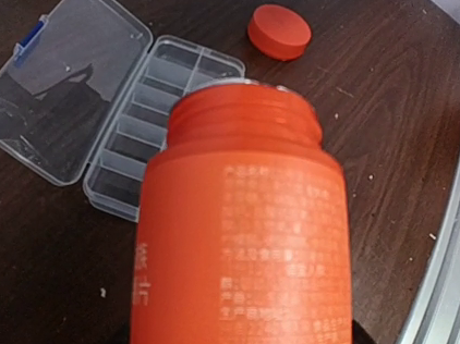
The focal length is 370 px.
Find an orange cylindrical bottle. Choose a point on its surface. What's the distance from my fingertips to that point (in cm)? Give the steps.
Where the fingertips would meet: pixel (239, 342), depth ≈ 9.3 cm
Orange cylindrical bottle: pixel (241, 315), depth ≈ 6.0 cm
Ahead = object depth - fingertip depth = 6.0 - 9.3 = -3.3 cm
Right of the fingertips ≈ 0.0 cm
Down from the fingertips ≈ -2.5 cm
Distance = √(ahead² + right² + down²) = √((-3.3)² + 0.0² + (-2.5)²) = 4.1 cm
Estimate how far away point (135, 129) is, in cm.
20.7
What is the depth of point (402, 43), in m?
0.378
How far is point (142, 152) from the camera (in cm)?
20.2
